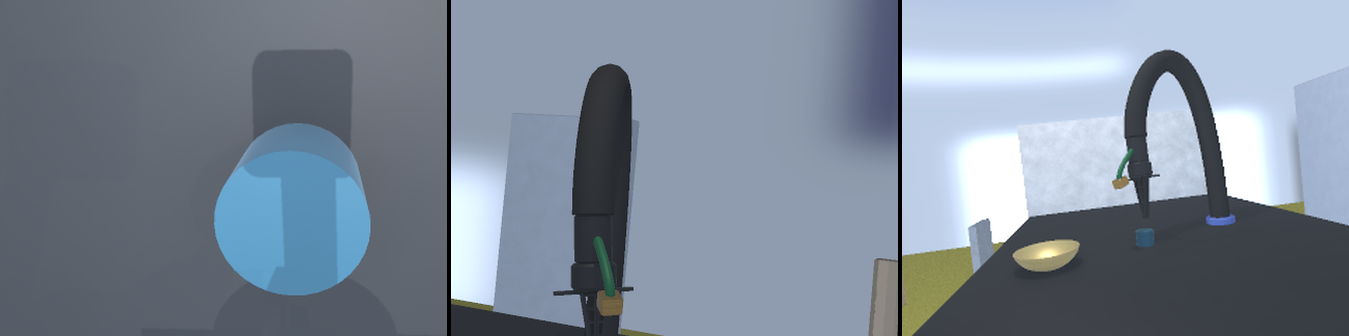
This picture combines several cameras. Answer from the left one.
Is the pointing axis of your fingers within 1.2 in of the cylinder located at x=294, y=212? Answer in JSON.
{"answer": true}

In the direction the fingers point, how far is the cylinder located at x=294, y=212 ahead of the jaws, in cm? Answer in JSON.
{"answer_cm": 3.2}

